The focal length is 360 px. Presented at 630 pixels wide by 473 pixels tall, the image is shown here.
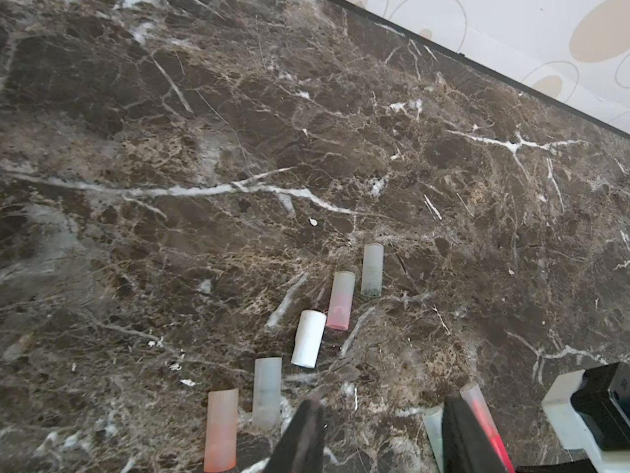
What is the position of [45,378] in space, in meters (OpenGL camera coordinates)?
(-0.125, -0.062, -0.203)

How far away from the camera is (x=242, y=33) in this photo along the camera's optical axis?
0.982 feet

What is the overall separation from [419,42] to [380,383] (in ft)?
1.096

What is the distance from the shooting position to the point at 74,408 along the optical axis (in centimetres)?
20.3

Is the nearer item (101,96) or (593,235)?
(101,96)

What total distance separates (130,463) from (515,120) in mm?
460

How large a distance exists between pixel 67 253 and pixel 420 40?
37.4 centimetres

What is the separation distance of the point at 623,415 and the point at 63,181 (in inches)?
12.55

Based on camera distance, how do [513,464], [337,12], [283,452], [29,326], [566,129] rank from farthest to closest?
1. [566,129]
2. [337,12]
3. [513,464]
4. [29,326]
5. [283,452]

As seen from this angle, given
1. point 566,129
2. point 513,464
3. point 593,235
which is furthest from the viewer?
point 566,129

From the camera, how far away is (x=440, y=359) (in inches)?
10.86

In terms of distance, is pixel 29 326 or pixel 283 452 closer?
pixel 283 452

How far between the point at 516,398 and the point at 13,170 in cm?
37.5

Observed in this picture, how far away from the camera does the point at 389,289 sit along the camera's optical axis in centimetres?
27.8

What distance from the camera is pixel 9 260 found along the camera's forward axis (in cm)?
21.2

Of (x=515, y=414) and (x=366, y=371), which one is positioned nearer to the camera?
(x=366, y=371)

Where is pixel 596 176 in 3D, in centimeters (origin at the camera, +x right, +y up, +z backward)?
(39.9, 7.9, -44.0)

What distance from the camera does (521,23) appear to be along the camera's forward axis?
1.290ft

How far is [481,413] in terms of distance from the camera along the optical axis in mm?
262

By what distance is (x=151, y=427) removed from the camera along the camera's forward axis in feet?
0.687

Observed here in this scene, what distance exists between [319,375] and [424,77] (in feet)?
0.972

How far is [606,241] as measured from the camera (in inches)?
15.85

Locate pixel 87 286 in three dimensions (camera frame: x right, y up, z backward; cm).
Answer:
(-11.7, -2.4, -21.8)
